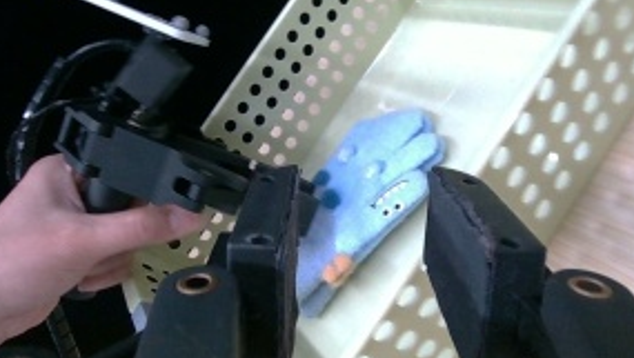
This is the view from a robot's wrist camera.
**Question:** Please tell me whether the spot at pixel (388,310) or the spot at pixel (70,136) is farther from the camera.
A. the spot at pixel (388,310)
B. the spot at pixel (70,136)
**Answer:** B

**Question:** Say which is nearer to the lens: the spot at pixel (350,83) or the spot at pixel (519,339).
A. the spot at pixel (519,339)
B. the spot at pixel (350,83)
**Answer:** A

**Question:** Need to know the nearer one: the spot at pixel (423,25) or the spot at pixel (628,265).
A. the spot at pixel (628,265)
B. the spot at pixel (423,25)
**Answer:** A

**Question:** In this picture, how far from the camera is the spot at pixel (310,201)?
A. 49.5 centimetres
B. 90.5 centimetres
C. 27.0 centimetres
**Answer:** C

**Question:** Roughly how far is the spot at pixel (388,310) from the spot at pixel (519,339) in the actual scene?
A. 9.6 centimetres
B. 35.5 centimetres
C. 68.0 centimetres
D. 18.5 centimetres
**Answer:** A

